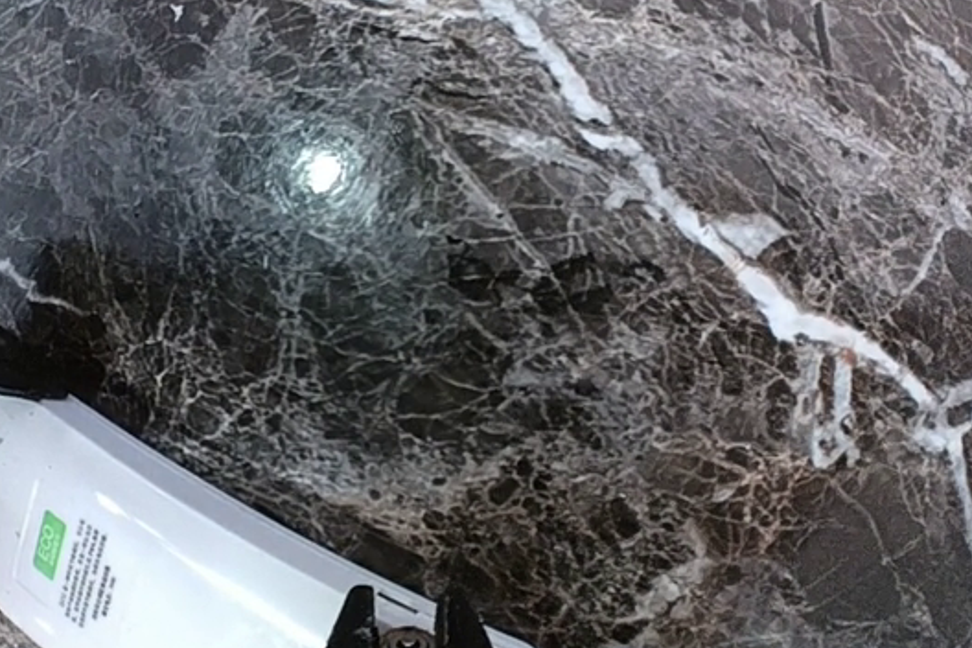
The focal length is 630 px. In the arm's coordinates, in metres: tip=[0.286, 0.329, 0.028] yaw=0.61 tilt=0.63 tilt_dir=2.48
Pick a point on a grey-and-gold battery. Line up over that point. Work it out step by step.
Grey-and-gold battery: at (407, 647)
Where the gripper would land: (406, 610)
Error right in the image ≈ 0.004 m
Error up in the image ≈ 0.000 m
Image right, in the arm's axes = (cos(yaw), sin(yaw)) = (cos(0.61), sin(0.61)) = (0.820, 0.573)
Image up, in the arm's axes = (-sin(yaw), cos(yaw)) = (-0.573, 0.820)
Move = error right * image right + error up * image up = 0.004 * (0.820, 0.573) + 0.000 * (-0.573, 0.820) = (0.003, 0.002) m
Goal = tip + move = (0.286, 0.329) + (0.003, 0.002) = (0.289, 0.331) m
Length of the move = sqrt(0.003^2 + 0.002^2) = 0.004 m
Lined up already (within 0.02 m)? 0.004 < 0.02, so yes
